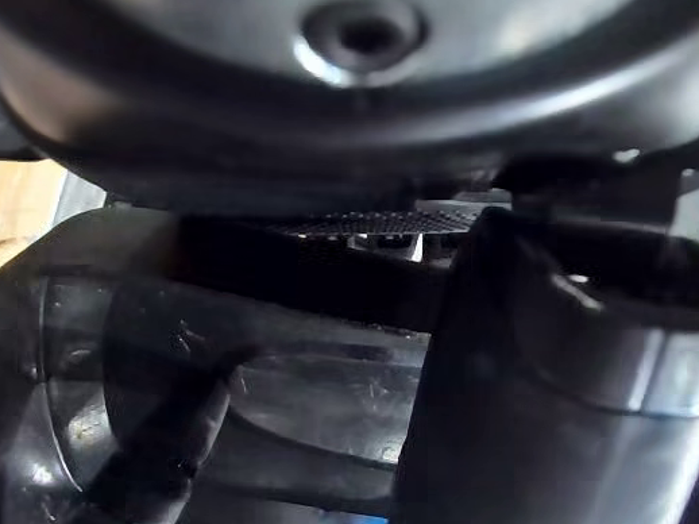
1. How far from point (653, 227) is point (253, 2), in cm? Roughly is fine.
Best guess: 6cm.
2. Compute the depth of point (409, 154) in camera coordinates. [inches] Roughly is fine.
It's about 2in away.
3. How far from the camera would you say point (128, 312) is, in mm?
Somewhere near 120mm.
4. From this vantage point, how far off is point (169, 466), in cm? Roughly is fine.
Looks like 11cm.
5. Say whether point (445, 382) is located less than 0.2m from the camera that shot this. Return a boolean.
True
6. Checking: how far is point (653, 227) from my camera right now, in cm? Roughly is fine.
6cm from the camera.
